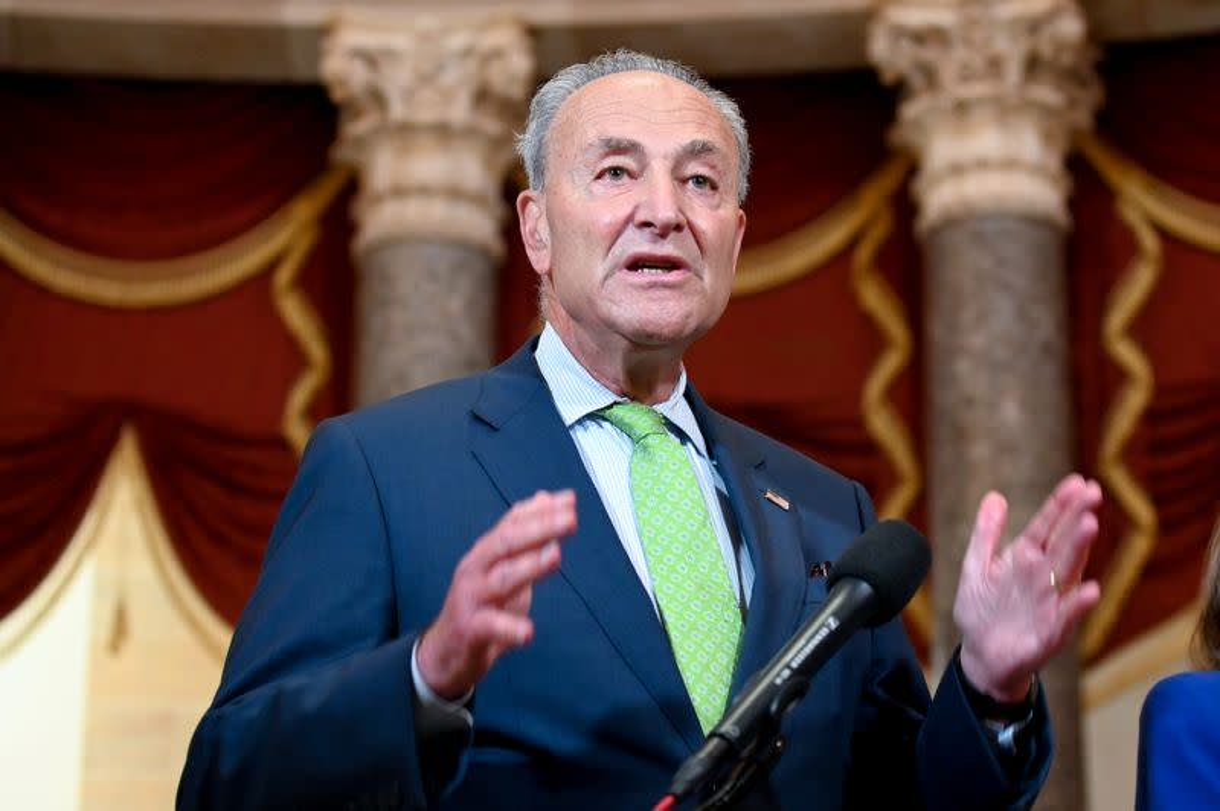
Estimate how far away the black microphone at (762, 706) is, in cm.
369.5
